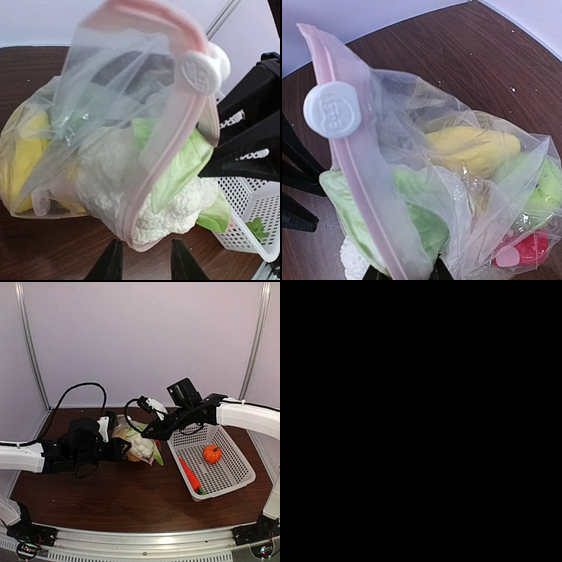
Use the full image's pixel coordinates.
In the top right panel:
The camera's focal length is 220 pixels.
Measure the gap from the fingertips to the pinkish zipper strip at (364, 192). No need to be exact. 5 cm.
